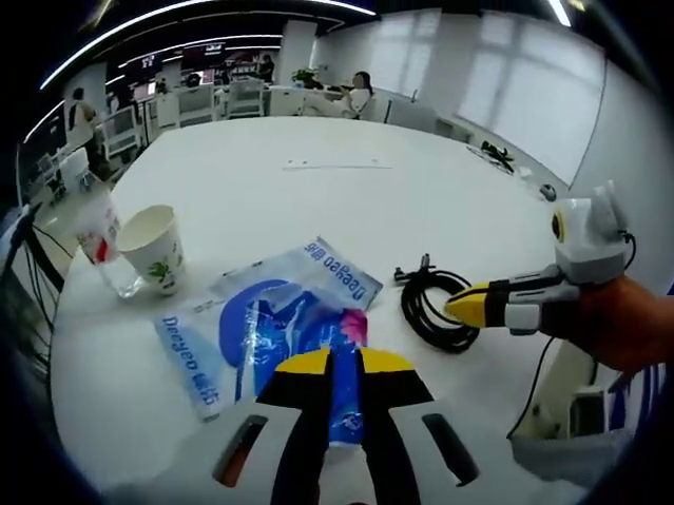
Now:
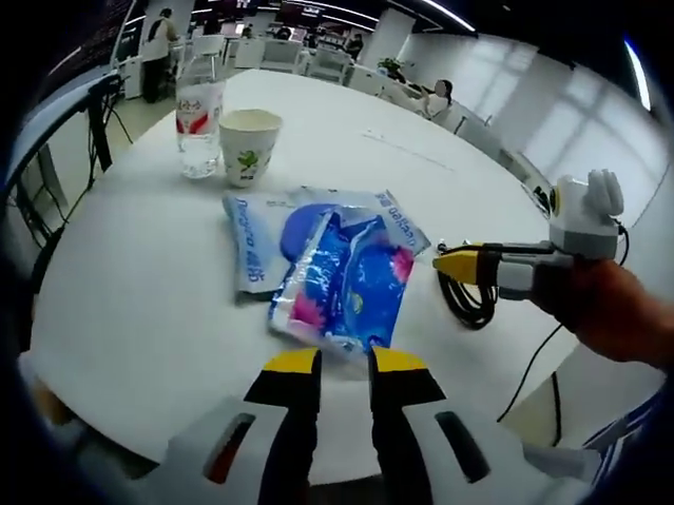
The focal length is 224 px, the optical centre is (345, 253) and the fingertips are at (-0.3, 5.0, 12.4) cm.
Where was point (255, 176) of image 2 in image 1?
[176, 279]
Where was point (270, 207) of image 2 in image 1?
[199, 313]
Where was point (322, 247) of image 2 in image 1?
[261, 342]
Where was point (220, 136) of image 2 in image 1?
[125, 257]
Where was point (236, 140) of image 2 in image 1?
[139, 258]
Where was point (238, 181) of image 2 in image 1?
[163, 291]
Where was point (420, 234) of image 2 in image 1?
[367, 278]
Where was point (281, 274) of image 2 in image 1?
[232, 384]
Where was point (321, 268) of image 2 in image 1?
[267, 366]
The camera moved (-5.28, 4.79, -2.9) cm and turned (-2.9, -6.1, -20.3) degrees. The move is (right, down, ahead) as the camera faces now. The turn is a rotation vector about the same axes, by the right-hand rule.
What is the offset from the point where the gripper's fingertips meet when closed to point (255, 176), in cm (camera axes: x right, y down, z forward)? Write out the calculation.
Match in image 1: (176, 279)
Lens distortion: too large to triangulate
Depth ≈ 23.6 cm
Right of the camera ≈ -10.4 cm
Down from the camera ≈ -8.9 cm
From the fingertips = (right, down, depth) - fingertips = (-10.4, -8.9, 23.6) - (-0.3, 5.0, 12.4) = (-10.1, -13.9, 11.2) cm
Between the fingers? no
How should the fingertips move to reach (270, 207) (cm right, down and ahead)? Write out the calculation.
Match in image 1: (199, 313)
Lens distortion: too large to triangulate
Depth ≈ 22.2 cm
Right of the camera ≈ -7.8 cm
Down from the camera ≈ -4.8 cm
From the fingertips = (right, down, depth) - fingertips = (-7.8, -4.8, 22.2) - (-0.3, 5.0, 12.4) = (-7.5, -9.8, 9.8) cm
Between the fingers? no
